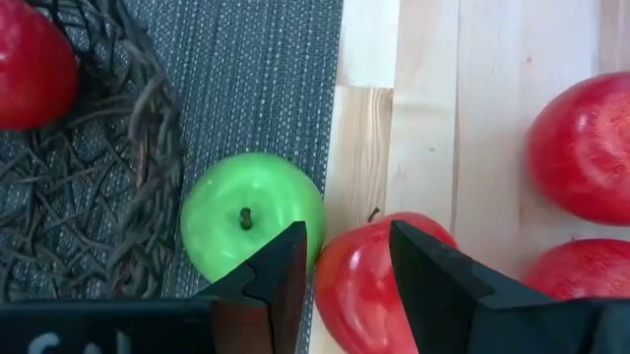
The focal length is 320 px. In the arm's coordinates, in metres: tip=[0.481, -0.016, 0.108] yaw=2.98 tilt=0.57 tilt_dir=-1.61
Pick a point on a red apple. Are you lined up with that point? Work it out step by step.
Red apple: pixel (357, 298)
Where the gripper would land: (346, 240)
Error right in the picture ≈ 0.004 m
Error up in the picture ≈ -0.027 m
Picture right, in the arm's axes = (cos(yaw), sin(yaw)) = (cos(2.98), sin(2.98)) = (-0.987, 0.161)
Picture up, in the arm's axes = (-sin(yaw), cos(yaw)) = (-0.161, -0.987)
Move = error right × picture right + error up × picture up = 0.004 × (-0.987, 0.161) + (-0.027) × (-0.161, -0.987) = (0.000, 0.027) m
Target = tip + move = (0.481, -0.016) + (0.000, 0.027) = (0.481, 0.011) m
Length of the move = √(0.000² + 0.027²) = 0.027 m
Lined up (within 0.02 m)? 0.027 ≥ 0.02, so no
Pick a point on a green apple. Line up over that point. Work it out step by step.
Green apple: pixel (254, 195)
Where the gripper would land: (346, 240)
Error right in the picture ≈ -0.046 m
Error up in the picture ≈ 0.023 m
Picture right, in the arm's axes = (cos(yaw), sin(yaw)) = (cos(2.98), sin(2.98)) = (-0.987, 0.161)
Picture up, in the arm's axes = (-sin(yaw), cos(yaw)) = (-0.161, -0.987)
Move = error right × picture right + error up × picture up = -0.046 × (-0.987, 0.161) + 0.023 × (-0.161, -0.987) = (0.042, -0.030) m
Target = tip + move = (0.481, -0.016) + (0.042, -0.030) = (0.523, -0.046) m
Length of the move = √(0.042² + (-0.030)²) = 0.052 m
Lined up before moving (within 0.02 m)? 0.052 ≥ 0.02, so no
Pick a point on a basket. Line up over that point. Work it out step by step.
Basket: pixel (91, 170)
Where the gripper would land: (346, 240)
Error right in the picture ≈ -0.189 m
Error up in the picture ≈ 0.055 m
Picture right, in the arm's axes = (cos(yaw), sin(yaw)) = (cos(2.98), sin(2.98)) = (-0.987, 0.161)
Picture up, in the arm's axes = (-sin(yaw), cos(yaw)) = (-0.161, -0.987)
Move = error right × picture right + error up × picture up = -0.189 × (-0.987, 0.161) + 0.055 × (-0.161, -0.987) = (0.178, -0.085) m
Target = tip + move = (0.481, -0.016) + (0.178, -0.085) = (0.659, -0.101) m
Length of the move = √(0.178² + (-0.085)²) = 0.197 m
Lined up before moving (within 0.02 m)? 0.197 ≥ 0.02, so no
